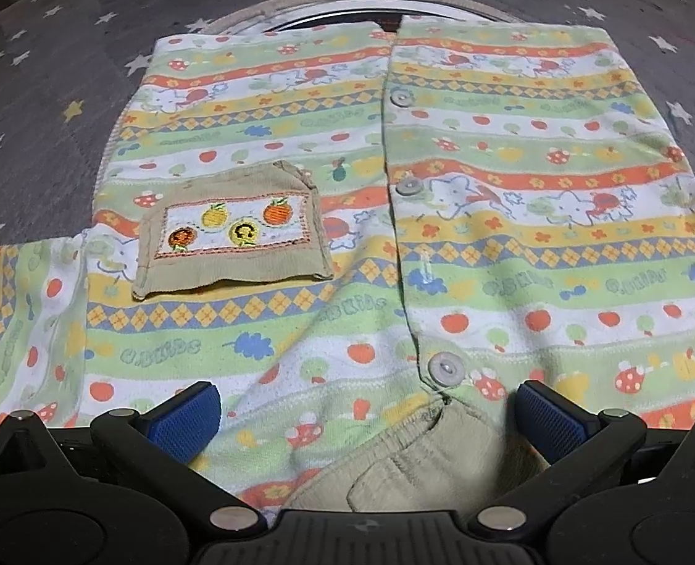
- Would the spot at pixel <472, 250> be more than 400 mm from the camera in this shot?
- No.
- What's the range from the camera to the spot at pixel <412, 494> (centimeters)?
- I'd say 12.2 cm.
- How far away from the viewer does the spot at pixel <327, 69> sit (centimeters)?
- The depth is 26.6 cm.
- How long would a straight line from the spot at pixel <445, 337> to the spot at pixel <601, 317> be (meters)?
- Best guess: 0.065 m.
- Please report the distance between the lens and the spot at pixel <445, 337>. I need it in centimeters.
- I'd say 15.7 cm.
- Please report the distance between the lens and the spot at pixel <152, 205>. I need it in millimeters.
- Roughly 206 mm from the viewpoint.
